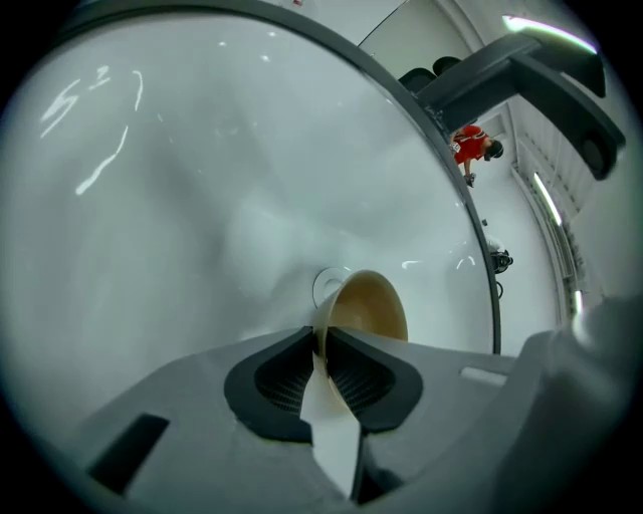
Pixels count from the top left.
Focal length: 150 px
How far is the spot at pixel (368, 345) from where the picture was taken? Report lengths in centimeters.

About 7.4 centimeters

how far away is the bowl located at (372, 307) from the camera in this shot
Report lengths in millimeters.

About 141 millimeters

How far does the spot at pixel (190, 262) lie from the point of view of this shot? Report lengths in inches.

About 4.9 inches

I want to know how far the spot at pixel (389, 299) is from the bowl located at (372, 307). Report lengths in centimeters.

About 1.9 centimeters

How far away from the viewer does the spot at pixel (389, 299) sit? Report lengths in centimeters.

About 14.0 centimeters

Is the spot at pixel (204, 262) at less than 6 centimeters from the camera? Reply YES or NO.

NO

